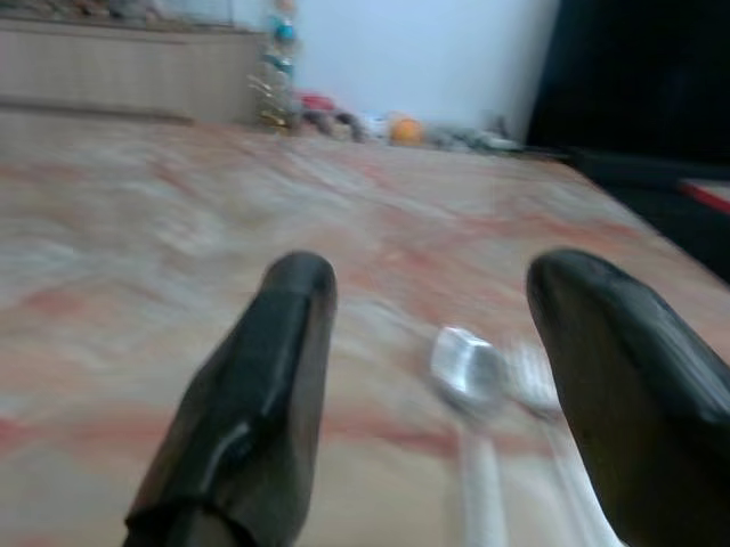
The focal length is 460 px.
**Can you tell if the surface at (x=148, y=219) is closer to the camera than the spoon at pixel (x=465, y=366)? Yes or no?**
No

**Tell me which of the surface at (x=465, y=434) and the surface at (x=364, y=255) sits nearer to the lens.**
The surface at (x=465, y=434)

**Does the surface at (x=41, y=434) lie beyond 16 cm of the camera? Yes or no?**
Yes

**Determine whether the surface at (x=5, y=405) is positioned at a distance of less than 10 cm from the camera. Yes or no?**
No

**Depth check: which is nearer the camera, the surface at (x=307, y=263) or the surface at (x=88, y=500)?**
The surface at (x=307, y=263)

**Measure the straight-line distance from the spoon at pixel (x=465, y=366) to the surface at (x=465, y=434). Use centimeters.**
Approximately 5.8 cm

